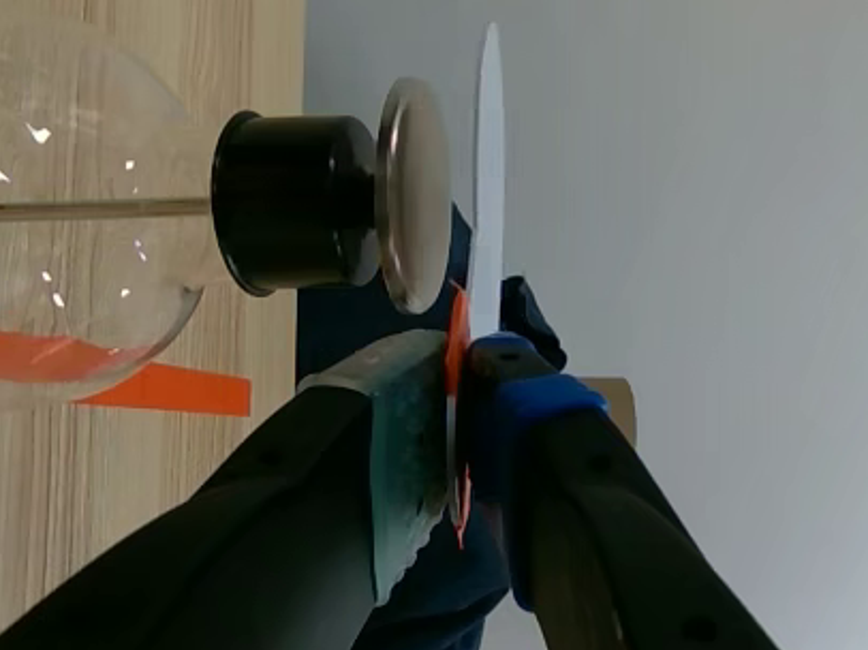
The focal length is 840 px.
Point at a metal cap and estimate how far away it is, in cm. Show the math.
Position in the image: (413, 146)
Edges: (412, 80), (412, 313)
Size in pixels = 313 - 80 = 233 px
Physical size ≈ 4.7 cm
Depth = focal length × physical size / size in pixels = 840 × 4.7 / 233 = 16.9 cm
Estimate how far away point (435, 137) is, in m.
0.187
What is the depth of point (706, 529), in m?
1.324
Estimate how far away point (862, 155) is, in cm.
94.5
